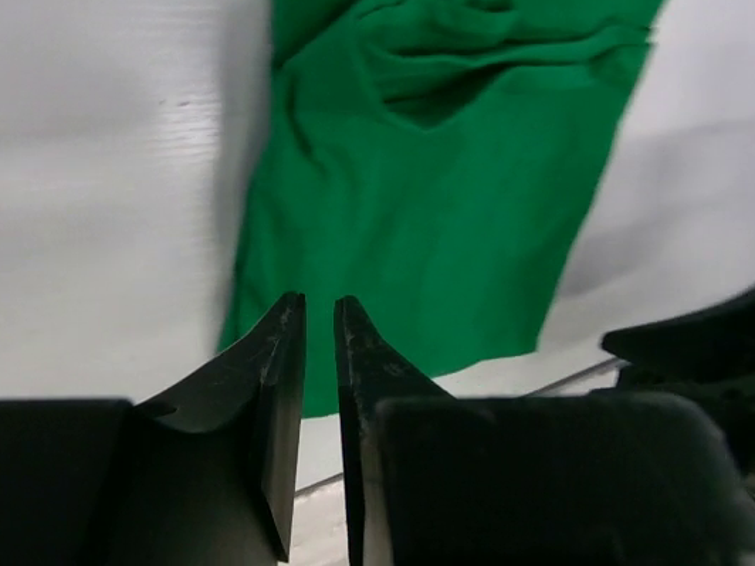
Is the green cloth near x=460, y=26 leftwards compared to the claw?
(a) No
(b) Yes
(a) No
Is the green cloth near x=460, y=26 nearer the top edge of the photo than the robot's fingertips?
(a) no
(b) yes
(b) yes
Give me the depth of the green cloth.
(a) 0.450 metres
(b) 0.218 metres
(b) 0.218 metres
